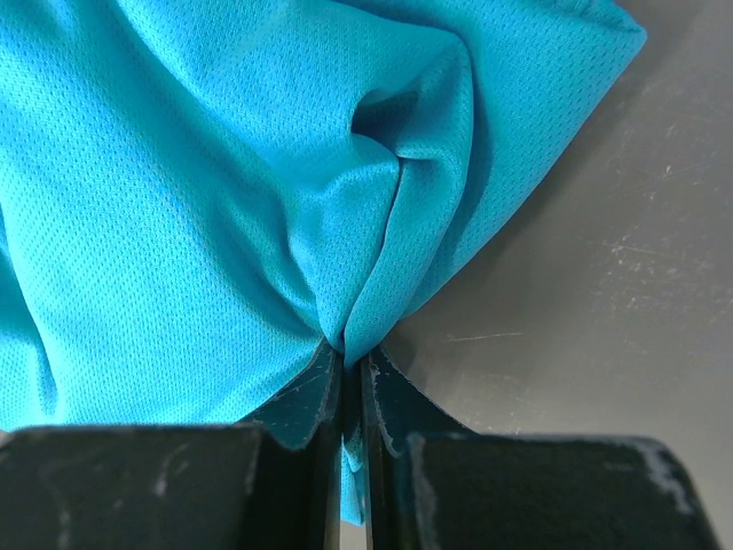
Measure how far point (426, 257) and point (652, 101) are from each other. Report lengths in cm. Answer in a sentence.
Point (426, 257) and point (652, 101) are 5.9cm apart.
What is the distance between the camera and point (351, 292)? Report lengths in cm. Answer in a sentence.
The camera's distance to point (351, 292) comes out to 11.6cm.
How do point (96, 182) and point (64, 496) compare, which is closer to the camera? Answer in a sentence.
Comparing point (96, 182) and point (64, 496), the smaller distance from the camera belongs to point (64, 496).
